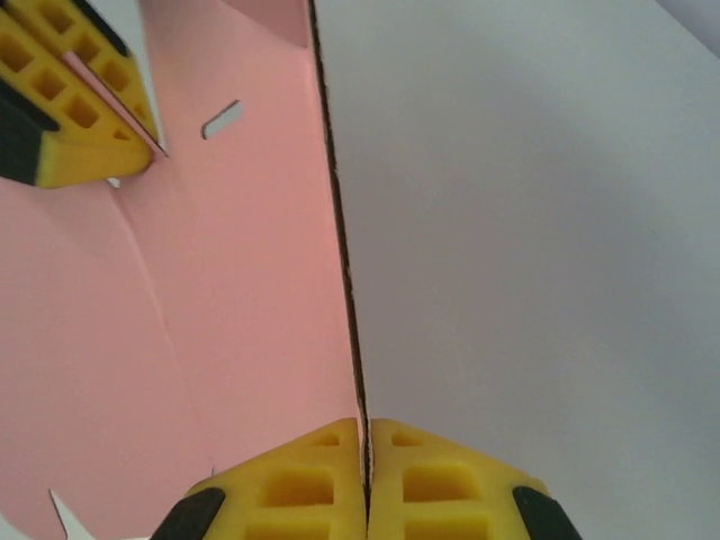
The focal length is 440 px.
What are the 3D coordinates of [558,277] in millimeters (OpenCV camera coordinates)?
(152, 6, 338)

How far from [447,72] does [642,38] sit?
0.639 feet

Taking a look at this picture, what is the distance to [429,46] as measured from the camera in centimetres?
42.7

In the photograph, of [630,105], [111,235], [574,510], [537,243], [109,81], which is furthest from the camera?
[630,105]

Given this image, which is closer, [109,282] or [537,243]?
[109,282]

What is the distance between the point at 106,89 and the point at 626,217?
0.365 metres

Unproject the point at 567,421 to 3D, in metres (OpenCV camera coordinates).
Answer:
(0.142, 0.104, 0.300)

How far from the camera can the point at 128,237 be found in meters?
0.206

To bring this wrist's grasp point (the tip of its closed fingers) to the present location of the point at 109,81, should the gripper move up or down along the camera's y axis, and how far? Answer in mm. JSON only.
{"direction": "up", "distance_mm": 109}

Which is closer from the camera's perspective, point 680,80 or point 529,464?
point 529,464

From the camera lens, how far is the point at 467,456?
0.241 feet

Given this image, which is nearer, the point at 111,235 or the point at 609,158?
the point at 111,235

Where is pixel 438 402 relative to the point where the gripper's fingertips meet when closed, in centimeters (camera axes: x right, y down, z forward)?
(5.3, 5.7, 21.4)

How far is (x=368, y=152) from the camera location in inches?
15.17

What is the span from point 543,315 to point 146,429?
0.894 feet

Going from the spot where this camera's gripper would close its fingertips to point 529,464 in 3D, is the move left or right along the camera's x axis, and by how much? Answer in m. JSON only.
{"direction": "right", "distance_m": 0.111}

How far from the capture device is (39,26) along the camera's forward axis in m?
0.146

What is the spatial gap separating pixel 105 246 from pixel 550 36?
0.436 meters

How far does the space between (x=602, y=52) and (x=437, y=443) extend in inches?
18.45

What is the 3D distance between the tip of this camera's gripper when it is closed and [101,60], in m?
0.165

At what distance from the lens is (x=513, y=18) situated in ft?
1.434

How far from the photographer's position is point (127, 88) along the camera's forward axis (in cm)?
16.8

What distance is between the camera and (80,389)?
0.229 m

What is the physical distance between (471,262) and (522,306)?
50 mm

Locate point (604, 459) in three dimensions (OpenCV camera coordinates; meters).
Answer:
(0.162, 0.127, 0.290)

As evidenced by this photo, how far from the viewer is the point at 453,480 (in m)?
0.071

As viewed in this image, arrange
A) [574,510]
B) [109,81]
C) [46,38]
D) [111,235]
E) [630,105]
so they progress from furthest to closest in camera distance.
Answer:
[630,105] > [574,510] > [111,235] > [109,81] > [46,38]
